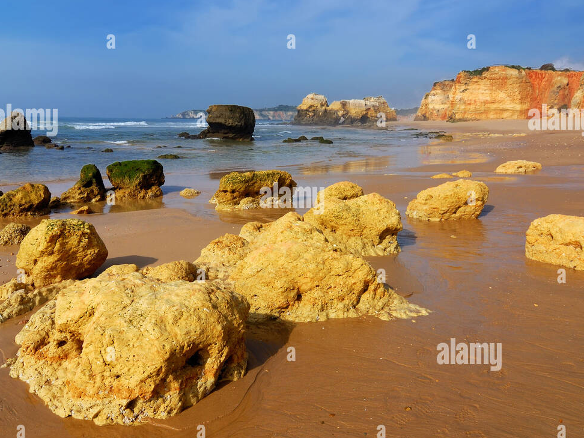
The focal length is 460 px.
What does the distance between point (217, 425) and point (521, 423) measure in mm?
2263

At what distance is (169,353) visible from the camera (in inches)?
135

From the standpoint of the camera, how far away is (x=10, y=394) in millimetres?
3914

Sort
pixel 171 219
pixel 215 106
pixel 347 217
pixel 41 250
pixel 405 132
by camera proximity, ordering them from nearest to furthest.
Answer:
pixel 41 250 → pixel 347 217 → pixel 171 219 → pixel 215 106 → pixel 405 132

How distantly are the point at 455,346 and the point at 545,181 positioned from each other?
12189 millimetres

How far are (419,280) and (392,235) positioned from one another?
147 centimetres

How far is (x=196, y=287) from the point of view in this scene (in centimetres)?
391

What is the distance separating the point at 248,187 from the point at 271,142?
35582 mm

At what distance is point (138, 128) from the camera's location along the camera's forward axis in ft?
258

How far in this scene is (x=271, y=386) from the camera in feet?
13.1

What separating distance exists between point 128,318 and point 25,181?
18107 mm

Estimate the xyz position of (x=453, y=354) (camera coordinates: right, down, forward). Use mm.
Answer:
(1543, 1300, 4400)

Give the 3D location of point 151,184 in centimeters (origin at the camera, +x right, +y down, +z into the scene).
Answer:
(-463, -115, 1527)

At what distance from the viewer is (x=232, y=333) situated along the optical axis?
3.89 m

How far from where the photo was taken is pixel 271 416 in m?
3.58

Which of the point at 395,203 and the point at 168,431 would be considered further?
the point at 395,203

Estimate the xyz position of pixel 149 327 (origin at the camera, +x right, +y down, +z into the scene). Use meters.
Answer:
(-1.08, 0.83, 3.50)

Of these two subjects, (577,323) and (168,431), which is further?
(577,323)

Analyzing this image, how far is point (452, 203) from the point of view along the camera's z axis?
990cm

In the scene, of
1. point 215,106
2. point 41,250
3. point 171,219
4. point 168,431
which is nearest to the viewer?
point 168,431

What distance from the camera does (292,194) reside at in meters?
13.6

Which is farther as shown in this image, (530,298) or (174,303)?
(530,298)

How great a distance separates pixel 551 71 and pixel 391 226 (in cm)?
7814
